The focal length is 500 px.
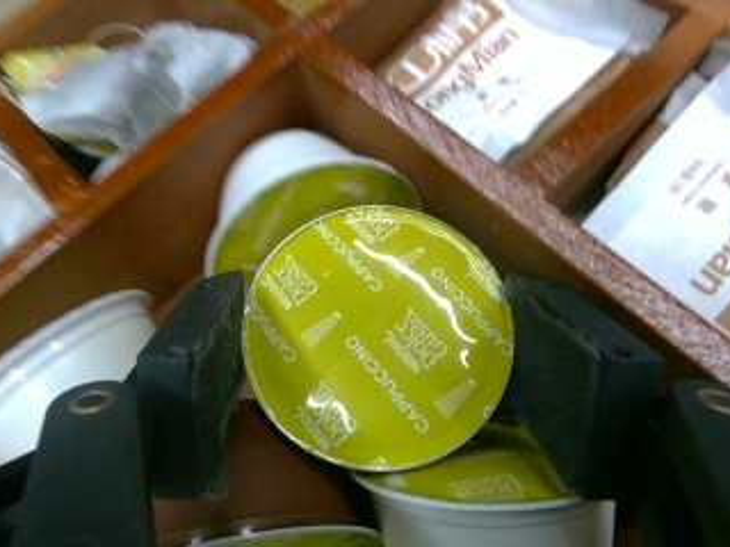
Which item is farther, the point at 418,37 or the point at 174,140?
the point at 418,37

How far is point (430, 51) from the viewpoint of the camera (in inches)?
5.14

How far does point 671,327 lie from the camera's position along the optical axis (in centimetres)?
8.6

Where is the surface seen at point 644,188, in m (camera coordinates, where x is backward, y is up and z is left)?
(-0.105, 0.017, -0.056)

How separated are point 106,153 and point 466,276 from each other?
0.300 ft

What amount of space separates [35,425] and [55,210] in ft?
0.149

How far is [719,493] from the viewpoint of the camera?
0.050 meters

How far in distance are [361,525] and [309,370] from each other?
0.094 feet

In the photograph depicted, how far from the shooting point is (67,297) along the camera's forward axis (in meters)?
0.110

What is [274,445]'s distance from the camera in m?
0.089

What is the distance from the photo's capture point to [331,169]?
0.339 feet

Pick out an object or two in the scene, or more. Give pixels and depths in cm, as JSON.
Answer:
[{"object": "green-lidded capsule", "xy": [375, 338], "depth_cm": 9.2}]

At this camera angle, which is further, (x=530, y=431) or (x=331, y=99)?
(x=331, y=99)

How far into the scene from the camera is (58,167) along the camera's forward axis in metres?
0.107

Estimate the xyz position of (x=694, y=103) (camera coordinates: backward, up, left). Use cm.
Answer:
(-11.0, 3.6, -6.9)

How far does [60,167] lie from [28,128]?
0.052ft

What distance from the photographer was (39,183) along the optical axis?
106 mm

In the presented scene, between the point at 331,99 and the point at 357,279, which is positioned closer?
the point at 357,279
